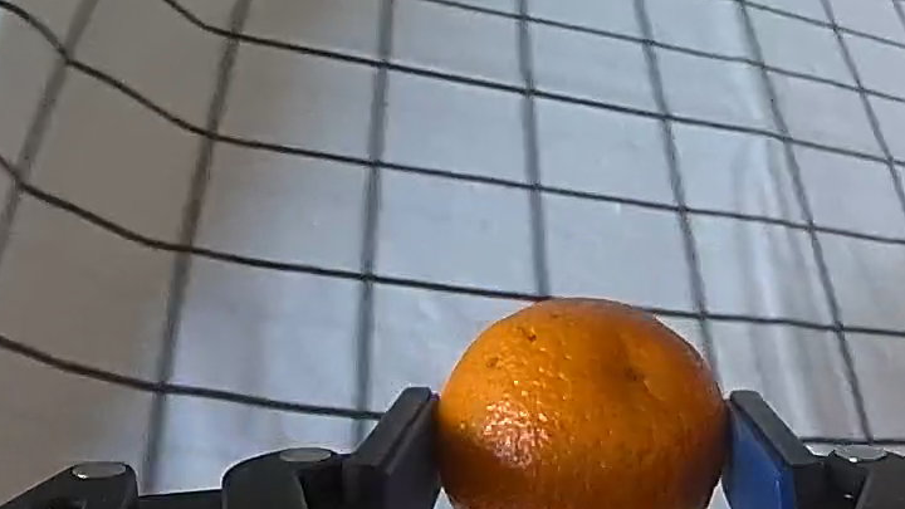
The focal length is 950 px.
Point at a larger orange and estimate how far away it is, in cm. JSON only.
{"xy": [582, 419], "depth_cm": 11.6}
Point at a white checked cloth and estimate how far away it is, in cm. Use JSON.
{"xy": [65, 60], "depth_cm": 21.6}
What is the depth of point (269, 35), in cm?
27.7
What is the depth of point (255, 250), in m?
0.229
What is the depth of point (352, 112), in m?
0.270
